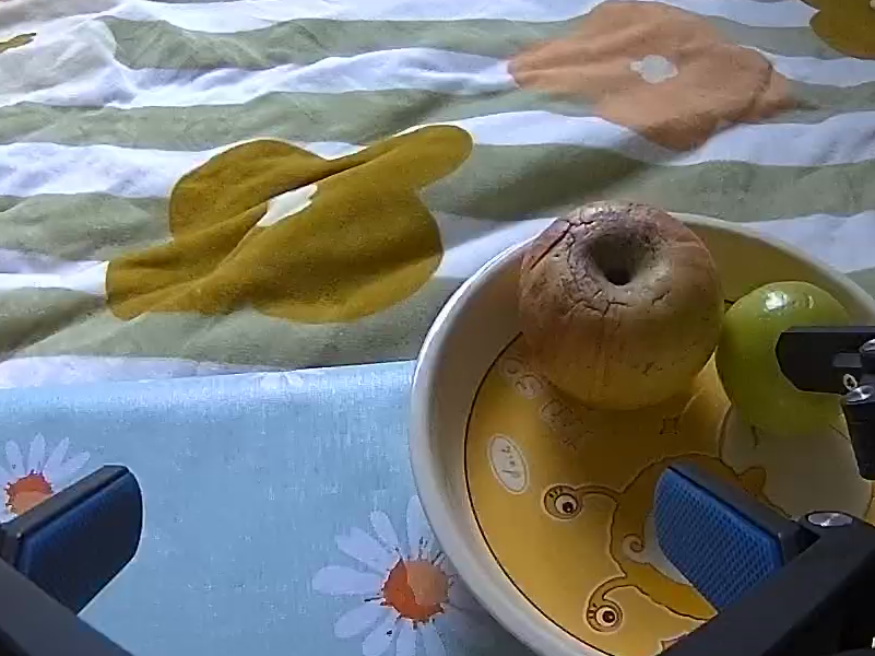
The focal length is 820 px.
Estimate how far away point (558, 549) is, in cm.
24.9
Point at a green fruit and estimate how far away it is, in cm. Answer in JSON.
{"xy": [746, 366], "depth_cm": 25.5}
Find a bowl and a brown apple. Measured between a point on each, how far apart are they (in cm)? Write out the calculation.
Bowl: pixel (533, 484), depth ≈ 26.6 cm
Brown apple: pixel (618, 287), depth ≈ 25.7 cm
Gap across the image ≈ 7.1 cm
Depth gap = 26.6 − 25.7 = 0.9 cm
Total distance = √(gap across the image² + depth gap²) = √(7.1² + 0.9²) = 7.2 cm
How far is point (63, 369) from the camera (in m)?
0.524
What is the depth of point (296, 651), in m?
0.235
